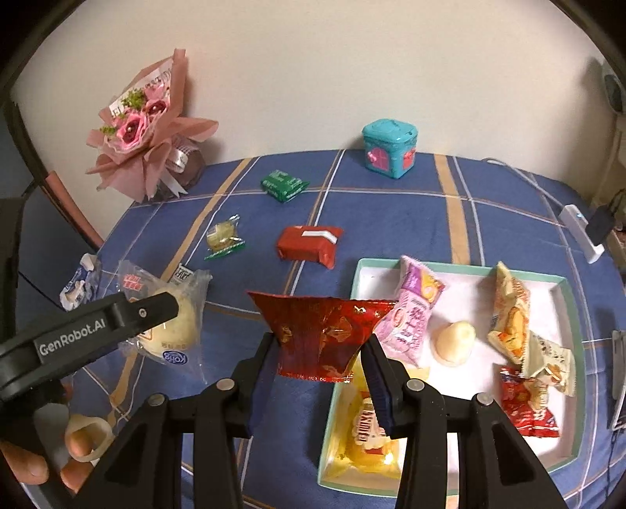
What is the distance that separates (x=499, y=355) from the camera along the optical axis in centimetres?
19.5

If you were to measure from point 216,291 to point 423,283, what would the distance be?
263mm

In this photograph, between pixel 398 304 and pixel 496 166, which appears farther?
pixel 496 166

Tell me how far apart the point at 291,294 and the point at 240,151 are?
1.450ft

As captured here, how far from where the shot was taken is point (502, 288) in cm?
20.3

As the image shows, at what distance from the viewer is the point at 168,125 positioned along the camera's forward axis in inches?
12.84

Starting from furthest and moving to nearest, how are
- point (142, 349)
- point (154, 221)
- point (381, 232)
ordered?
point (154, 221)
point (381, 232)
point (142, 349)

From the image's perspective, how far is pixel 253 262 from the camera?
33.2 cm

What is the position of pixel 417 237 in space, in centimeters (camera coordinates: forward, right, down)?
(30.2, 13.6, -5.2)

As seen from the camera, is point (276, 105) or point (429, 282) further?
point (276, 105)

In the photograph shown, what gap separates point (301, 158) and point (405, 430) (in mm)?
515

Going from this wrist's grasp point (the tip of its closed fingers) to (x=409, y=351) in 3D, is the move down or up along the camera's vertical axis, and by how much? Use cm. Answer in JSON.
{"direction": "down", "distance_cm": 3.2}

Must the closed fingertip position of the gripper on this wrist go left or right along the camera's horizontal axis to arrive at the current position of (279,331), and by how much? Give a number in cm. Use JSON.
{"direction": "left", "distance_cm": 1.9}

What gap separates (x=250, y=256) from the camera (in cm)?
33.9

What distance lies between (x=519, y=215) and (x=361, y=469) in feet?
1.400

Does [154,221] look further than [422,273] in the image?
Yes

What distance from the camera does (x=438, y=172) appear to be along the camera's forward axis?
377 mm

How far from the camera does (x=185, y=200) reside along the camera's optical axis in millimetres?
488

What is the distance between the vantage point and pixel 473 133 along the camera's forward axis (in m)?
0.350

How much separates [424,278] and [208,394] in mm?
214

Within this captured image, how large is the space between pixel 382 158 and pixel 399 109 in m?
0.134

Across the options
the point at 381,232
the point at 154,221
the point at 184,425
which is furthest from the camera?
the point at 154,221

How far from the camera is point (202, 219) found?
0.420m

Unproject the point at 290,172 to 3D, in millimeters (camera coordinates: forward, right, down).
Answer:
(447, -53, -206)

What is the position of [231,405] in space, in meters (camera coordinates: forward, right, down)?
(0.072, -0.030, 0.045)

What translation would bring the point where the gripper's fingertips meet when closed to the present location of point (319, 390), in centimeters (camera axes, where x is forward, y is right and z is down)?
(9.2, 0.1, 7.8)

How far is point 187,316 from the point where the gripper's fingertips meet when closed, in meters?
0.097
